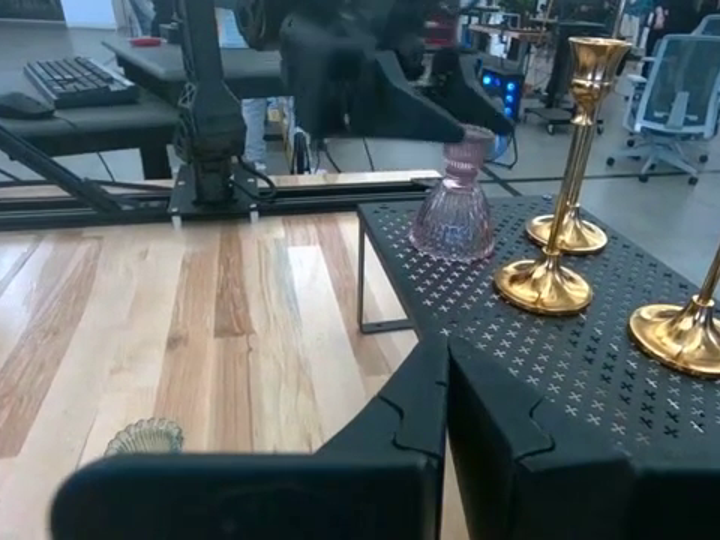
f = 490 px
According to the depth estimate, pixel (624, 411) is 228 mm from the camera.
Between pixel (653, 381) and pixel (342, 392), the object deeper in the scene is pixel (342, 392).
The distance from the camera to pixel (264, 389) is 429 mm.
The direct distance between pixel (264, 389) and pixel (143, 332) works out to 151 mm.
